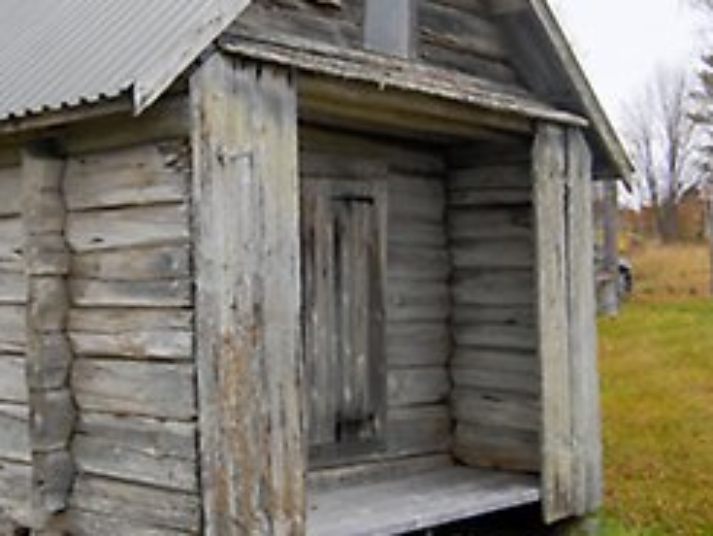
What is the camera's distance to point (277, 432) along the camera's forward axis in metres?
6.25

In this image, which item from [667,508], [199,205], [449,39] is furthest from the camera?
[667,508]

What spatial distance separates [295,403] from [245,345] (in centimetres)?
53

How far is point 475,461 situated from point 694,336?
13076 millimetres

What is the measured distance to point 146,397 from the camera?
6181mm

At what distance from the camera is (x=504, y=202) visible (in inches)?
364

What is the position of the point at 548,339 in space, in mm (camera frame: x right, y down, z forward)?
(1439, 548, 8784)

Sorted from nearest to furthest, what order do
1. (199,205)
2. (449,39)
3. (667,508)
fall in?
(199,205) < (449,39) < (667,508)

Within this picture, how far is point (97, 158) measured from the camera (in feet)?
21.1

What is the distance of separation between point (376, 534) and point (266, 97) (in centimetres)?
288

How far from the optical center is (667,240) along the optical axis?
5049cm

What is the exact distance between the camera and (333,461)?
28.1 feet

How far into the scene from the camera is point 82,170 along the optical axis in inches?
257

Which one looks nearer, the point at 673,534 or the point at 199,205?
the point at 199,205

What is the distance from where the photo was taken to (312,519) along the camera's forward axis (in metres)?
7.33

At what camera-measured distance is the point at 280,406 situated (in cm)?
628

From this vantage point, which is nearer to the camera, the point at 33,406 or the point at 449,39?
the point at 33,406

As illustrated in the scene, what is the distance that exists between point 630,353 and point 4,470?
579 inches

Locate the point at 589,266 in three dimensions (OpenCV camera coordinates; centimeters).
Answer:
(179, -1, 905)

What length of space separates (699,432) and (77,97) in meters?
10.3

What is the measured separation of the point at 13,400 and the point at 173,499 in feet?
5.05

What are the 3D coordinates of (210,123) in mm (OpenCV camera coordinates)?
(-794, -781, 5943)

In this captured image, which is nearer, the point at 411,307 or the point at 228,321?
the point at 228,321
